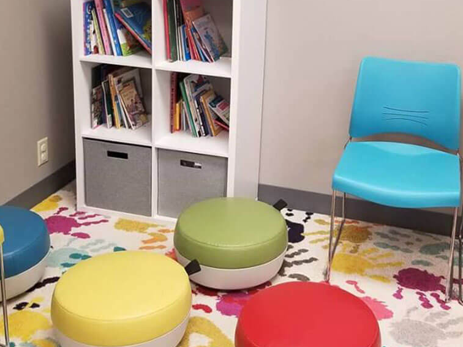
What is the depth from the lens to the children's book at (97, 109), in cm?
303.3
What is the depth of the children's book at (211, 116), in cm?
296.3
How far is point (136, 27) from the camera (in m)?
2.92
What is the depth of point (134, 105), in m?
3.10
